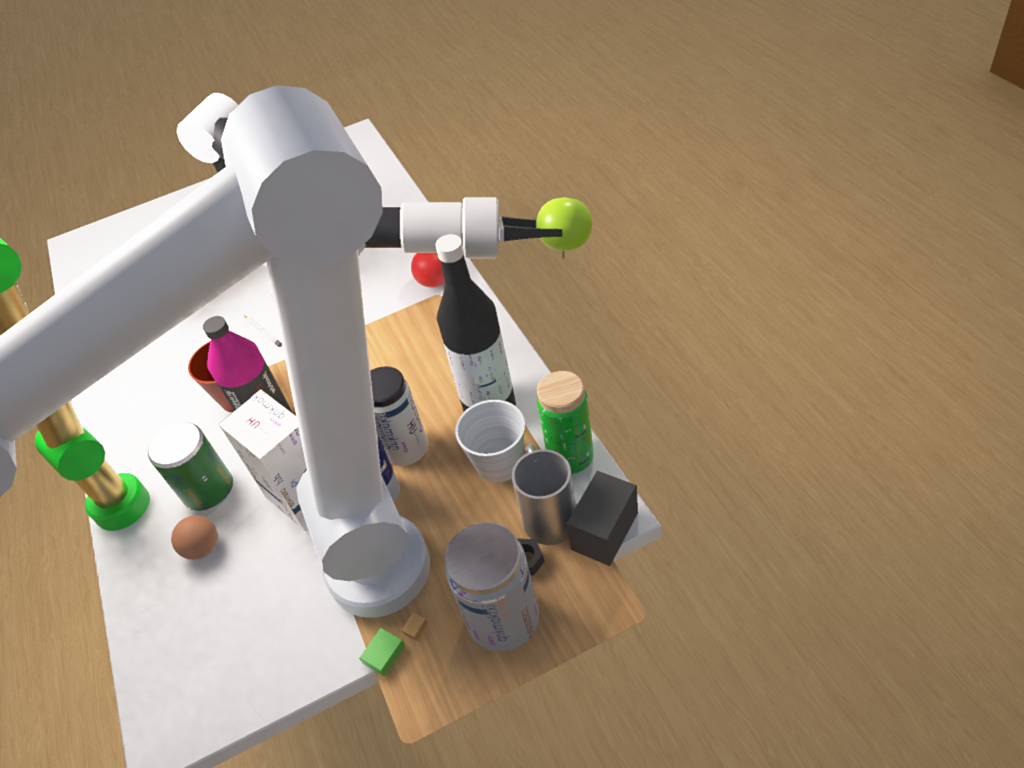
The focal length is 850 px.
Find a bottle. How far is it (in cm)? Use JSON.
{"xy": [471, 332], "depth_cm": 104.6}
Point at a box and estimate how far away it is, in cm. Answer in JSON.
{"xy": [603, 518], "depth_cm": 99.3}
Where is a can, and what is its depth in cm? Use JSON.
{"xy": [190, 466], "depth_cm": 109.2}
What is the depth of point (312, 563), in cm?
108.3
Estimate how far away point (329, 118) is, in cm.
64.9
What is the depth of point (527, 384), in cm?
122.8
